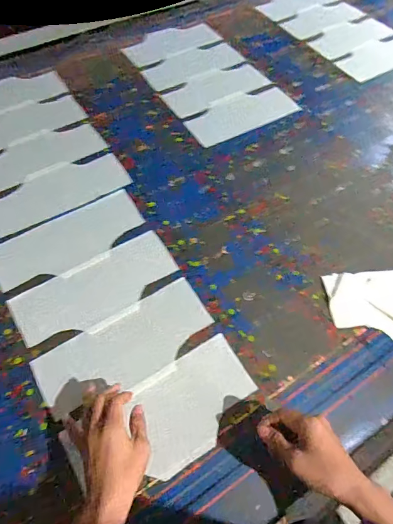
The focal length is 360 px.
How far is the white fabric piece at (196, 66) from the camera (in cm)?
99.8
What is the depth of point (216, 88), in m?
0.946
